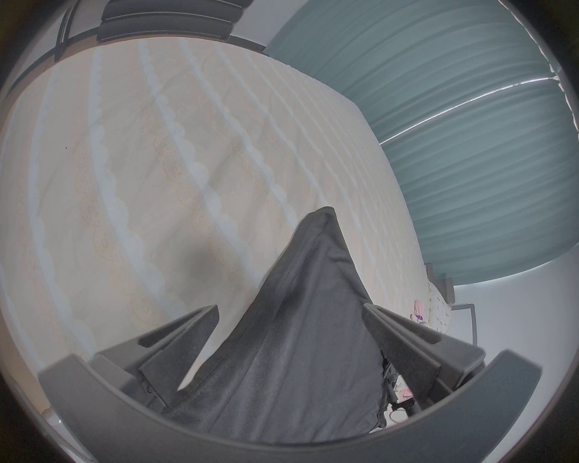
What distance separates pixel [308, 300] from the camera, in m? 0.174 m
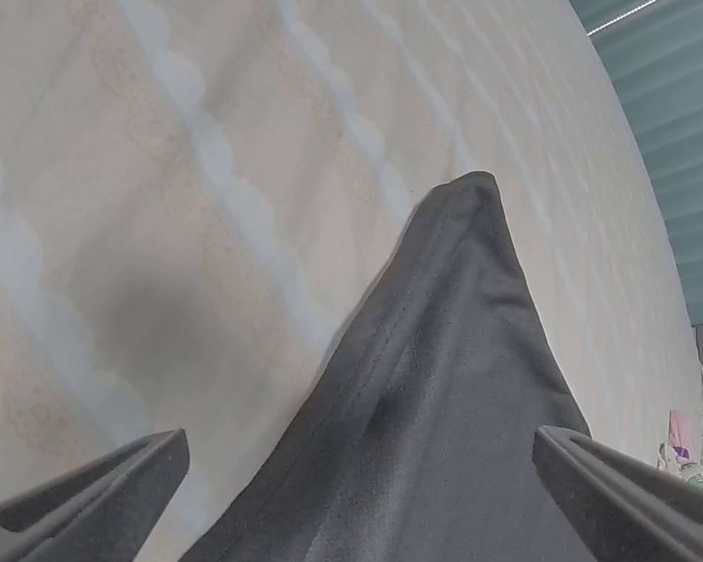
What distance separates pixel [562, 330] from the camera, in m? 0.290 m
